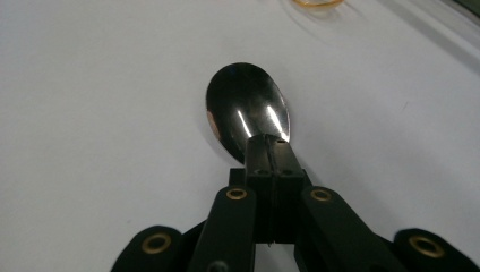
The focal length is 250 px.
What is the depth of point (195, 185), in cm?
11.0
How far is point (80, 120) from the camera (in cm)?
12.5
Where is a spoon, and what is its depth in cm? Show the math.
Position in the image: (247, 112)
Edges: (211, 126), (280, 92)
Apparent size = √((280 − 211)² + (126 − 92)²) = 77 px
True size ≈ 3.1 cm
Distance from the camera = focal length × true size ÷ apparent size = 250 × 3.1 ÷ 77 = 10.1 cm
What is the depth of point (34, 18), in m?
0.156
